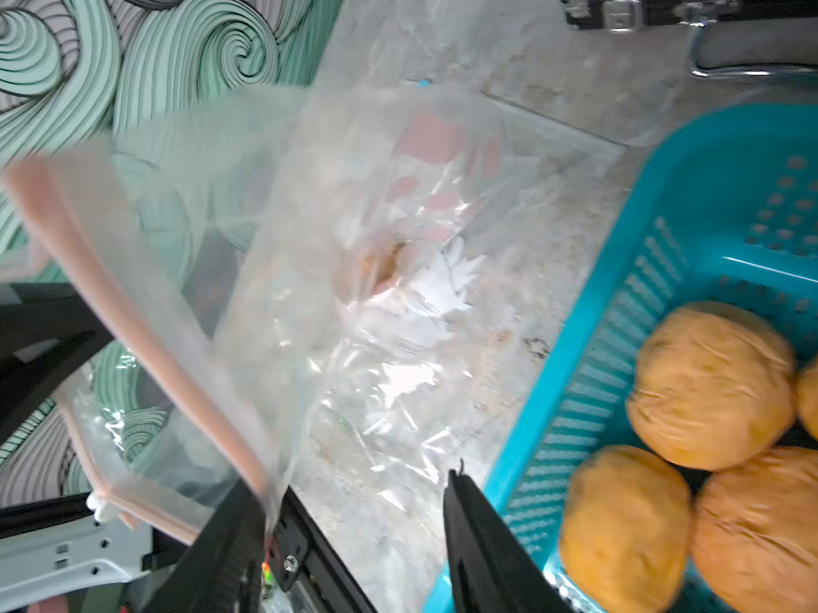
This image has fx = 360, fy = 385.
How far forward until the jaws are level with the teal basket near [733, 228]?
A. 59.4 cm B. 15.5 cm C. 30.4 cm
B
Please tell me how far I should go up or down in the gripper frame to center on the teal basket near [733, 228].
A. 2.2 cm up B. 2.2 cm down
A
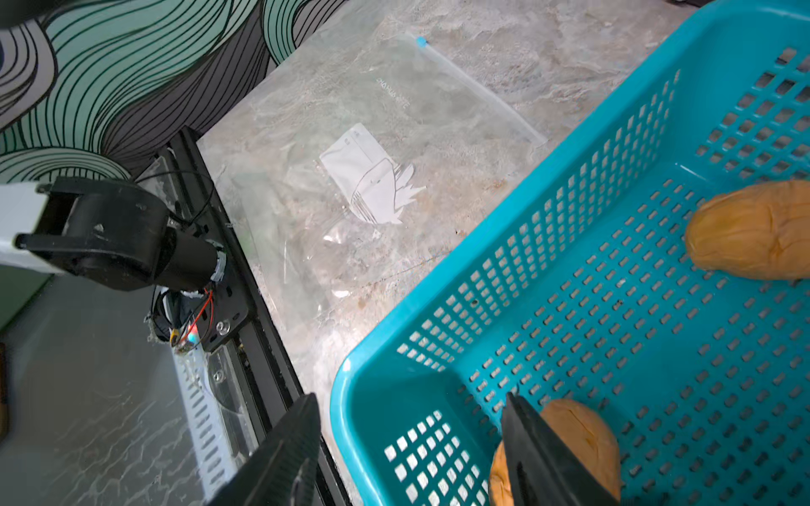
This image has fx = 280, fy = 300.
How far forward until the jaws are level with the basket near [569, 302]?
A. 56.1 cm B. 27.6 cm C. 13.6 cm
C
